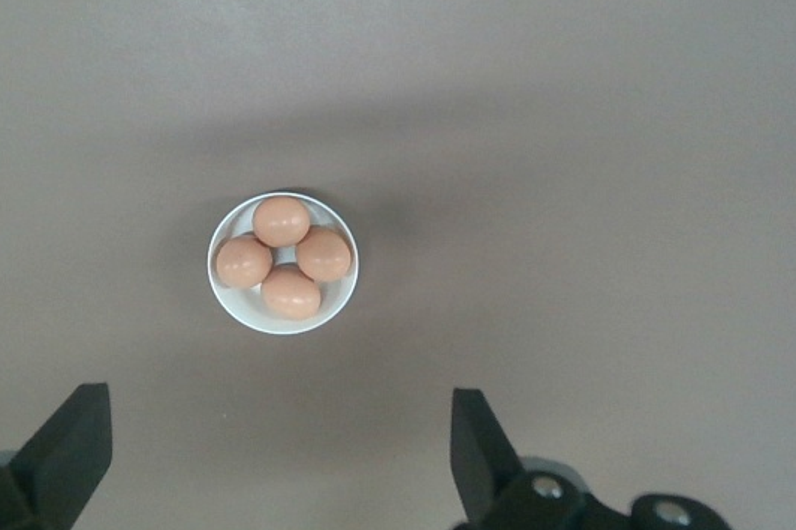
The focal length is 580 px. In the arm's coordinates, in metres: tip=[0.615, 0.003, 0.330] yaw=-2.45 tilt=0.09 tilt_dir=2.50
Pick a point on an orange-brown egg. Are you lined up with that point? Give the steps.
Orange-brown egg: pixel (289, 292)
Spot straight below the gripper: (300, 180)
Gap right in the picture ≈ -0.009 m
Gap up in the picture ≈ -0.080 m
Picture right, in the arm's axes = (cos(yaw), sin(yaw)) = (cos(-2.45), sin(-2.45)) = (-0.770, -0.638)
Picture up, in the arm's axes = (-sin(yaw), cos(yaw)) = (0.638, -0.770)
Move = gap right × picture right + gap up × picture up = -0.009 × (-0.770, -0.638) + (-0.080) × (0.638, -0.770) = (-0.044, 0.067) m
Target = tip + move = (0.615, 0.003) + (-0.044, 0.067) = (0.571, 0.070) m
Length of the move = √((-0.044)² + 0.067²) = 0.080 m
Lined up (within 0.02 m)? 0.080 ≥ 0.02, so no
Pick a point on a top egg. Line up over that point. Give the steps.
Top egg: pixel (280, 220)
Spot straight below the gripper: (300, 180)
Gap right in the picture ≈ -0.016 m
Gap up in the picture ≈ -0.023 m
Picture right, in the arm's axes = (cos(yaw), sin(yaw)) = (cos(-2.45), sin(-2.45)) = (-0.770, -0.638)
Picture up, in the arm's axes = (-sin(yaw), cos(yaw)) = (0.638, -0.770)
Move = gap right × picture right + gap up × picture up = -0.016 × (-0.770, -0.638) + (-0.023) × (0.638, -0.770) = (-0.002, 0.028) m
Target = tip + move = (0.615, 0.003) + (-0.002, 0.028) = (0.613, 0.031) m
Length of the move = √((-0.002)² + 0.028²) = 0.028 m
Lined up already (within 0.02 m)? 0.028 ≥ 0.02, so no
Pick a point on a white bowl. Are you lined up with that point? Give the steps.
White bowl: pixel (243, 303)
Spot straight below the gripper: (300, 180)
Gap right in the picture ≈ -0.049 m
Gap up in the picture ≈ -0.095 m
Picture right, in the arm's axes = (cos(yaw), sin(yaw)) = (cos(-2.45), sin(-2.45)) = (-0.770, -0.638)
Picture up, in the arm's axes = (-sin(yaw), cos(yaw)) = (0.638, -0.770)
Move = gap right × picture right + gap up × picture up = -0.049 × (-0.770, -0.638) + (-0.095) × (0.638, -0.770) = (-0.023, 0.104) m
Target = tip + move = (0.615, 0.003) + (-0.023, 0.104) = (0.592, 0.107) m
Length of the move = √((-0.023)² + 0.104²) = 0.107 m
Lined up (within 0.02 m)? 0.107 ≥ 0.02, so no
